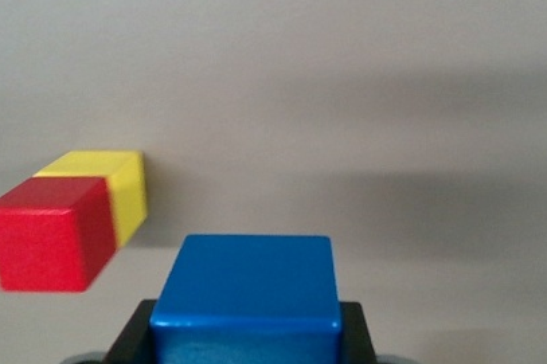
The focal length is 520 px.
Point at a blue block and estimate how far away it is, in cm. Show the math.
Position in the image: (243, 348)
Opposite edges: (155, 348), (340, 348)
Apparent span = 340 − 155 = 185 px
Real span ≈ 4.9 cm
Depth = focal length × real span / apparent span = 520 × 4.9 / 185 = 13.8 cm
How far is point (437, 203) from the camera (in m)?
0.35
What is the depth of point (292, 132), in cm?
34.0
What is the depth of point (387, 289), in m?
0.37
